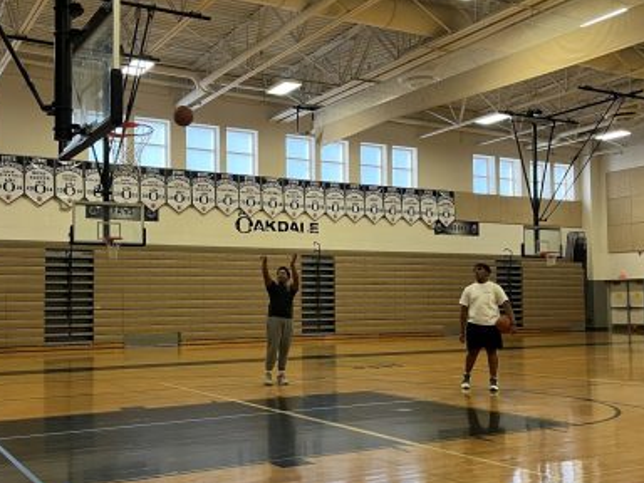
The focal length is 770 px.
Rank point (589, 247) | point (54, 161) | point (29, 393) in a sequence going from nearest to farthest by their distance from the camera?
point (29, 393)
point (54, 161)
point (589, 247)

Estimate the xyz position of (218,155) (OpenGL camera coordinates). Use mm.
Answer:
(-2898, 2416, -21426)

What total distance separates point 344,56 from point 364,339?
807cm

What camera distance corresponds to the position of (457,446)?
19.7 ft

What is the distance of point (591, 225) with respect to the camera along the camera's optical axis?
91.5ft

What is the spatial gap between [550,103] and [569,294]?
749 centimetres

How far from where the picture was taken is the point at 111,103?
5599 millimetres

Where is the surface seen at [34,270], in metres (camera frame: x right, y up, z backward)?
(-6.99, -0.71, -18.17)

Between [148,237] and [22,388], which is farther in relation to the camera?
[148,237]

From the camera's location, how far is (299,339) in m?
21.3

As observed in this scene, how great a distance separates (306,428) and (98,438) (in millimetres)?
1838

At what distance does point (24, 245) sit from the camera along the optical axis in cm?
1813

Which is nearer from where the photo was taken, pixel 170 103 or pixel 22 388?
pixel 22 388

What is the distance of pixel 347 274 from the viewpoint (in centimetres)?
2265

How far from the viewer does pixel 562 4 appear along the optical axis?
14.5 metres

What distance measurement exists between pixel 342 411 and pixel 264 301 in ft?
43.9

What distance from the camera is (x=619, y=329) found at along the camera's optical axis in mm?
27347

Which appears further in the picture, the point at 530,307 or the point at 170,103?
the point at 530,307

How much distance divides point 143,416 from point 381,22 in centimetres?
1007

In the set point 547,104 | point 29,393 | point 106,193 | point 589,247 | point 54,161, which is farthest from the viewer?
point 589,247

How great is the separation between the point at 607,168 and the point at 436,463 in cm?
2474

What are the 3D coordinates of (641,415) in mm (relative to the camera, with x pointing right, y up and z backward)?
(3086, -1688, -7635)

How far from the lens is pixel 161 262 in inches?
783
